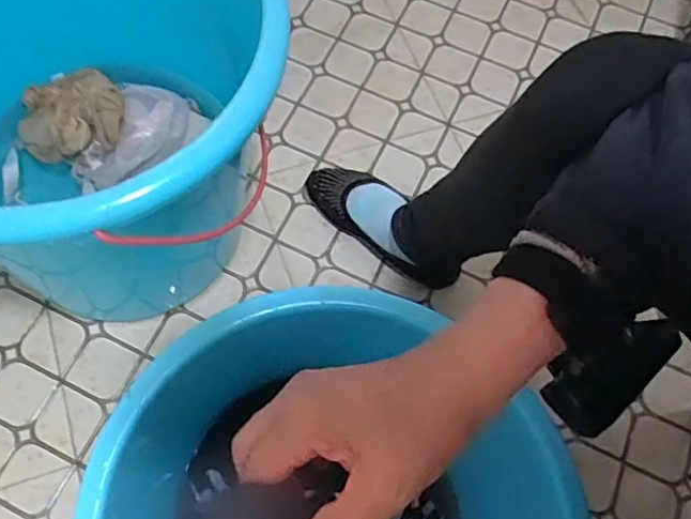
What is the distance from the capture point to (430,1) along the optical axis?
1034 mm

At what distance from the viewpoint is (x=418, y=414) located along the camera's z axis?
0.906 ft

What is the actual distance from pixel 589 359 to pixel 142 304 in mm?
550

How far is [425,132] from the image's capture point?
3.027 feet

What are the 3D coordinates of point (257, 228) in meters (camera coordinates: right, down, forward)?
(-0.121, -0.041, 0.823)

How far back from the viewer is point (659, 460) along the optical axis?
755 mm

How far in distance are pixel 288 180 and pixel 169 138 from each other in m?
0.19

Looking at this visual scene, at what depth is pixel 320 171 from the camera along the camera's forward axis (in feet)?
2.75

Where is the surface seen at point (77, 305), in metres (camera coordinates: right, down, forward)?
(-0.315, 0.054, 0.697)

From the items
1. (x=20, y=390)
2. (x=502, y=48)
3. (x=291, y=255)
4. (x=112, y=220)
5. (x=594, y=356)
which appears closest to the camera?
(x=594, y=356)

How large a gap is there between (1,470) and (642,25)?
3.855ft

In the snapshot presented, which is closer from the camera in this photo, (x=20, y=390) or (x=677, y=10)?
(x=20, y=390)

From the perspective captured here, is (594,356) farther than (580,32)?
No

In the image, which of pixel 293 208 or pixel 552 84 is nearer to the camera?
pixel 552 84

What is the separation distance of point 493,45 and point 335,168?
369 mm

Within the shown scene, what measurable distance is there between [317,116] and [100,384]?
1.568ft

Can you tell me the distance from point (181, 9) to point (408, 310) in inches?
17.01

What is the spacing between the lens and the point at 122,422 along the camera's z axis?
1.357 ft

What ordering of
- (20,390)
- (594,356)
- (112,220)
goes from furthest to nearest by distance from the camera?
(20,390) → (112,220) → (594,356)

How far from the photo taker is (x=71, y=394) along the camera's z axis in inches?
27.79

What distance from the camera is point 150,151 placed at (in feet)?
2.33

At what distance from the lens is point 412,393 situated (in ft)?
0.92

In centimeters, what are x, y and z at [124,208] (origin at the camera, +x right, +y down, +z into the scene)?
(-15.8, -3.6, 42.7)
